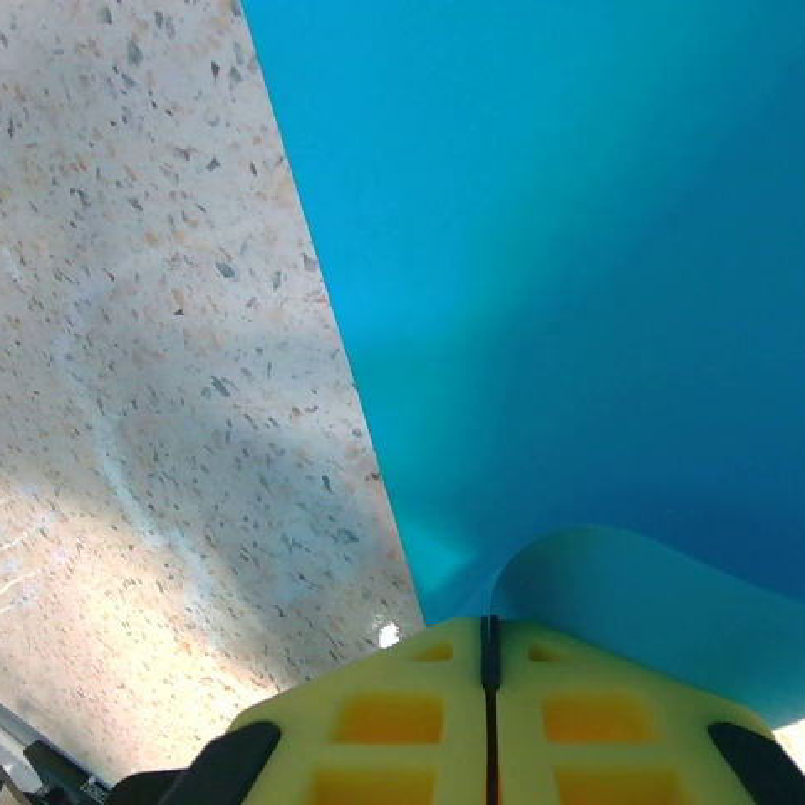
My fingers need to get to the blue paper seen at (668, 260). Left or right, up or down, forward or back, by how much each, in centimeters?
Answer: right 1.8; up 5.5; forward 0.2
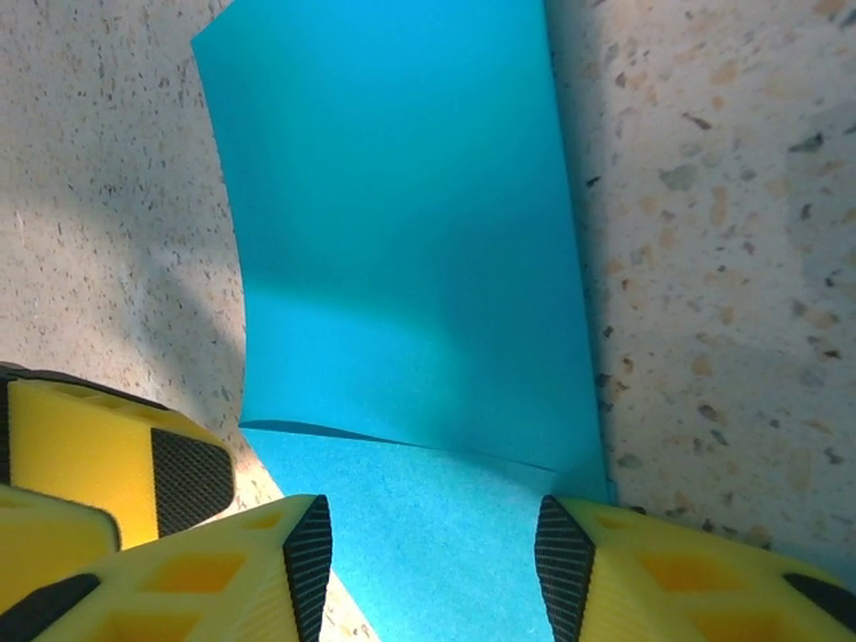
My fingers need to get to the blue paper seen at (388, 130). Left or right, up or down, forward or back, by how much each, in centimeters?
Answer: left 0.9; up 6.2; forward 3.7
